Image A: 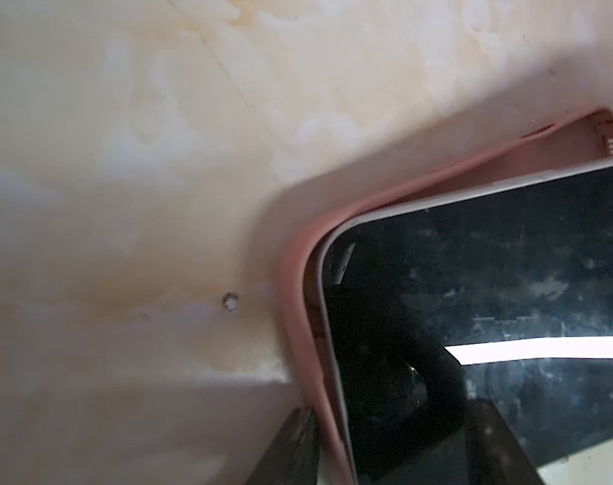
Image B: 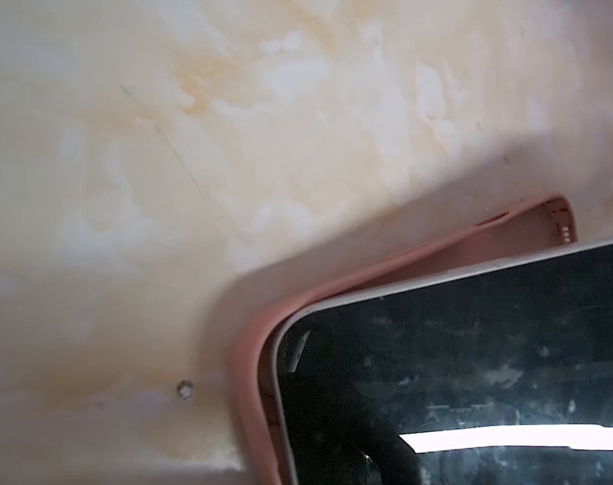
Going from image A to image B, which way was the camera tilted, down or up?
up
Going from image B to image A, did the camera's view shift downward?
yes
